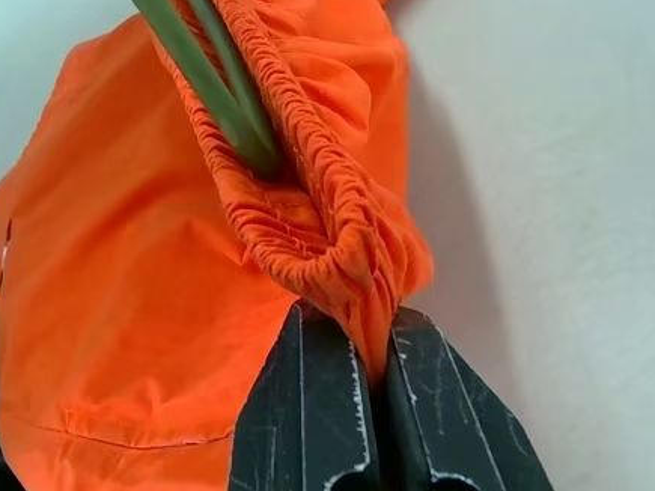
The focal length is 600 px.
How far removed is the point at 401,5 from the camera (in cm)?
32.2

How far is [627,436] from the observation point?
0.175m

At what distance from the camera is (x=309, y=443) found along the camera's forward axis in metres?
0.059

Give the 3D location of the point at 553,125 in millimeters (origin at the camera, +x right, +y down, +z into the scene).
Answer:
(92, -49, 247)

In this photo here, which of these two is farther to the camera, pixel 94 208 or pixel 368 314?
pixel 94 208

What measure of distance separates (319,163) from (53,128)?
0.220 meters

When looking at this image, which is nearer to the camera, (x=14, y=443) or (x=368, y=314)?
(x=368, y=314)

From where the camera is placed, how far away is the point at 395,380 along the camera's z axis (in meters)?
0.067

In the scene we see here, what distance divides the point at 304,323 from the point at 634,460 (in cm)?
14.6

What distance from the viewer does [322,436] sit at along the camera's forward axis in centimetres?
6.0

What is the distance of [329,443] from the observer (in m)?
0.059

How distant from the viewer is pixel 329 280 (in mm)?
71

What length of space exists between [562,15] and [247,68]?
0.226 metres

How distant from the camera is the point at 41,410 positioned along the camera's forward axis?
7.54 inches

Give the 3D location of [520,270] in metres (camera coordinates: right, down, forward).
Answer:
(0.070, 0.009, 0.217)

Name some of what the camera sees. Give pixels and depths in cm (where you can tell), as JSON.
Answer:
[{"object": "olive wire", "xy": [191, 57]}, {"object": "waistband", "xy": [342, 253], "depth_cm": 7.1}]

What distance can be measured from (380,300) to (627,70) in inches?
8.90
